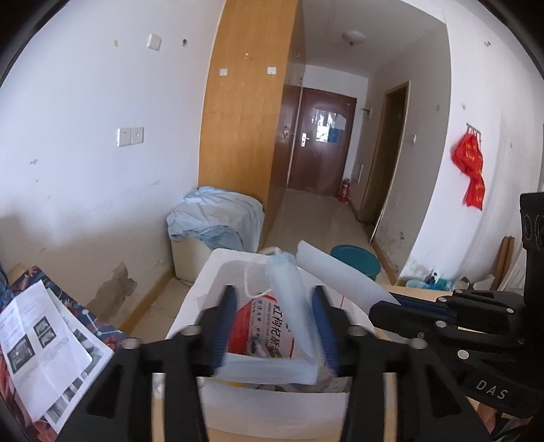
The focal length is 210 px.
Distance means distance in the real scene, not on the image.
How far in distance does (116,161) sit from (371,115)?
3426 mm

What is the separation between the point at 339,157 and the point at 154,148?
3.360 m

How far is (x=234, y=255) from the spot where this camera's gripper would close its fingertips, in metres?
0.121

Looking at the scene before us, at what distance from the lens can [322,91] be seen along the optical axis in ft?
9.956

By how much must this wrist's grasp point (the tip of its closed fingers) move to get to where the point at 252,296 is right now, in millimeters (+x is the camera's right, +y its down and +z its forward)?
(-23, 34, 104)

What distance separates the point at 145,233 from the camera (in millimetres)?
1043

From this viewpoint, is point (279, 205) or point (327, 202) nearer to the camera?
point (279, 205)

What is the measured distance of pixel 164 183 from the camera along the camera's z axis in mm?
1134

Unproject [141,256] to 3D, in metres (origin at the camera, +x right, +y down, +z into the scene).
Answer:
(-0.755, 0.116, 1.031)

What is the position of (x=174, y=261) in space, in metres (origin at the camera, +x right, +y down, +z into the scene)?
(-0.684, 0.171, 1.331)

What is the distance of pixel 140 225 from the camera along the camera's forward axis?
0.984 m

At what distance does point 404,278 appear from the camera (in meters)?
1.593

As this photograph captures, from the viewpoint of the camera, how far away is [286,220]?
2642 millimetres

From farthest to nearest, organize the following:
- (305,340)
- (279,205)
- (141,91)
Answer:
(279,205), (141,91), (305,340)

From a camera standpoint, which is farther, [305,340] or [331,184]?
[331,184]

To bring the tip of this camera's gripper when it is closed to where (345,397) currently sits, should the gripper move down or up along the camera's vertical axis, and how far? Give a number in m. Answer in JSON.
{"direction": "down", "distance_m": 0.075}

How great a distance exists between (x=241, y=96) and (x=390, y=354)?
160.1 centimetres

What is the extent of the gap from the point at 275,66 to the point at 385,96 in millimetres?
1922

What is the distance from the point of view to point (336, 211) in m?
3.234

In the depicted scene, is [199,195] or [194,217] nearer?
[194,217]

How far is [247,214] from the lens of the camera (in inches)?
54.27

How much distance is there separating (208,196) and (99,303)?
1.048 m

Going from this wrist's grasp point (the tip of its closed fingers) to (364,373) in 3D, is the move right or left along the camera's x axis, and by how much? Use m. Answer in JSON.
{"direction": "right", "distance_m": 0.030}

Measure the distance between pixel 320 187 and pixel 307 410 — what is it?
13.184 ft

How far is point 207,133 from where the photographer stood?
1.396 metres

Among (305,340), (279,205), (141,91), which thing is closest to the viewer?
(305,340)

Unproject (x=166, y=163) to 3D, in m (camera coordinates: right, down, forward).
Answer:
(-0.645, -0.447, 1.100)
